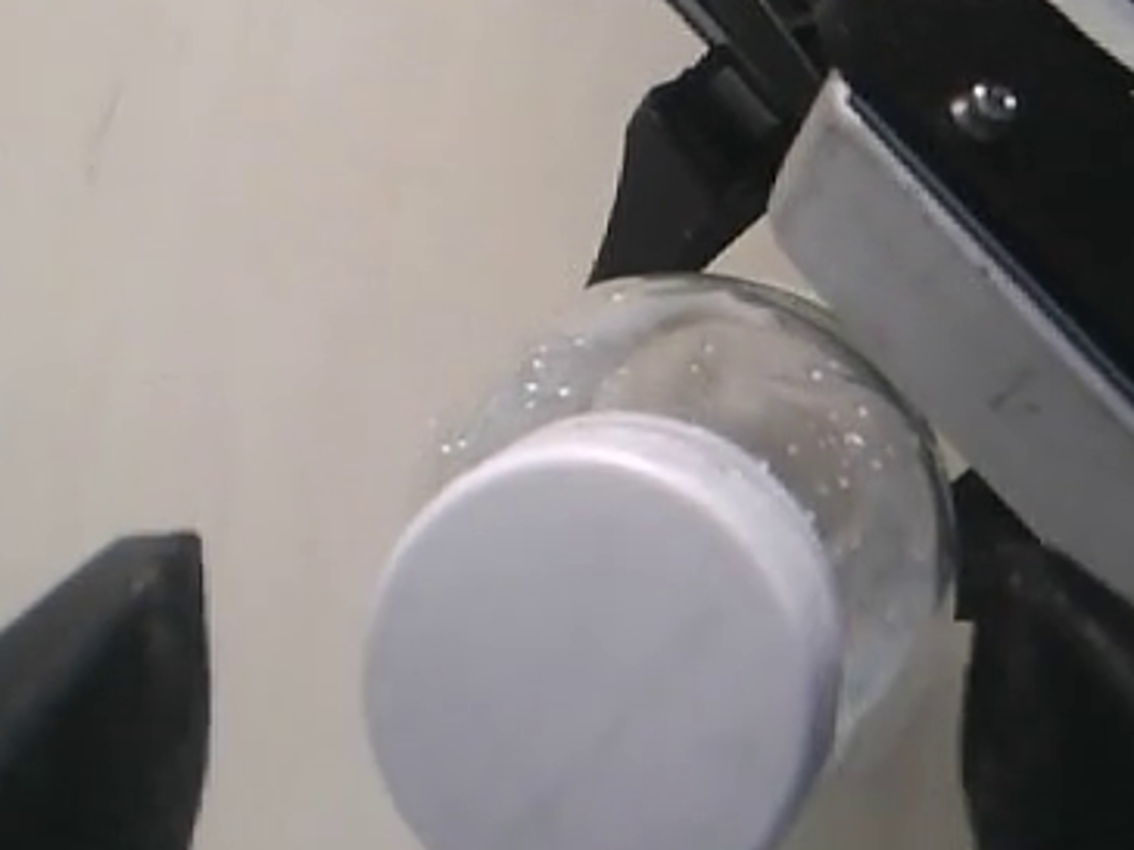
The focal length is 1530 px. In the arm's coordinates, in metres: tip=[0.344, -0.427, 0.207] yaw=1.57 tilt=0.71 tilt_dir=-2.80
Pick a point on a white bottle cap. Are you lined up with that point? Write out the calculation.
White bottle cap: at (596, 677)
Where the gripper would land, going straight down: (643, 659)
Offset right in the image ≈ -0.004 m
Offset up in the image ≈ -0.001 m
Image right, in the arm's axes = (cos(yaw), sin(yaw)) = (cos(1.57), sin(1.57)) = (0.001, 1.000)
Image up, in the arm's axes = (-sin(yaw), cos(yaw)) = (-1.000, 0.001)
Move = offset right × image right + offset up × image up = -0.004 × (0.001, 1.000) + (-0.001) × (-1.000, 0.001) = (0.001, -0.004) m
New position = tip + move = (0.344, -0.427) + (0.001, -0.004) = (0.345, -0.431) m
Length of the move = √(0.001² + (-0.004)²) = 0.004 m
Lined up (within 0.02 m)? 0.004 < 0.02, so yes
